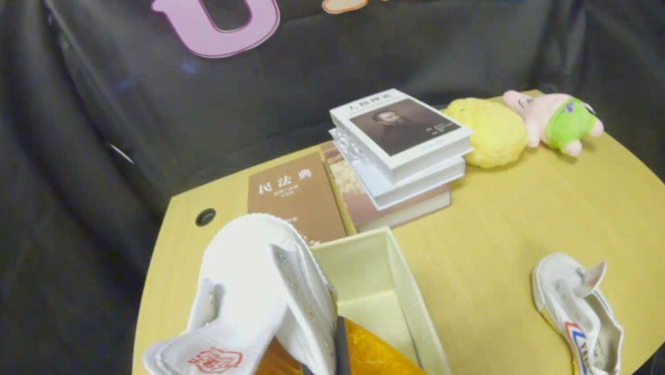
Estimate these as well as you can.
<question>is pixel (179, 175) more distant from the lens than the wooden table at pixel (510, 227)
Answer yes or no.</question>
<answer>yes</answer>
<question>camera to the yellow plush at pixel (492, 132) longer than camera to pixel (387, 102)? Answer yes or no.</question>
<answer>no</answer>
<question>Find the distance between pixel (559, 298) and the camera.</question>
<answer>Around 24.6 centimetres.</answer>
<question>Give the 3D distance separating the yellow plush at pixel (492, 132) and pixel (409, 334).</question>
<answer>About 39.7 centimetres apart.</answer>
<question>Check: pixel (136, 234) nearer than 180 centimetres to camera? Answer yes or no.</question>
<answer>yes</answer>
